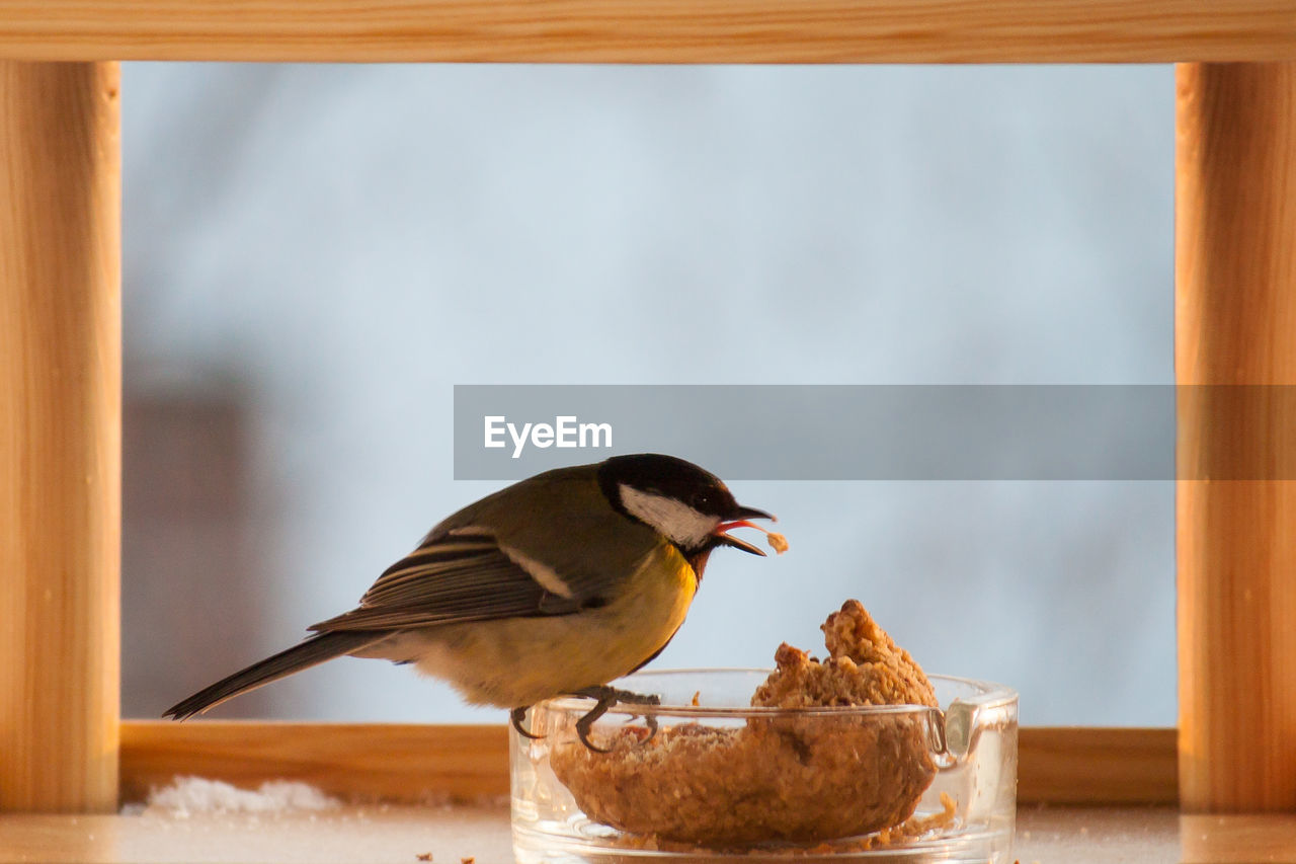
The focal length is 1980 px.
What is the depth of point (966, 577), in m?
0.701
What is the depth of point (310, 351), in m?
0.737
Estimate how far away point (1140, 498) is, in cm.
70.9
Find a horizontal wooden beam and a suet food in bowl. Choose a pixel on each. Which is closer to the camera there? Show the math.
Horizontal wooden beam: pixel (487, 759), depth ≈ 51.4 cm
Suet food in bowl: pixel (777, 761), depth ≈ 39.3 cm
Compare the depths: 39.3 < 51.4
Closer to the camera: suet food in bowl
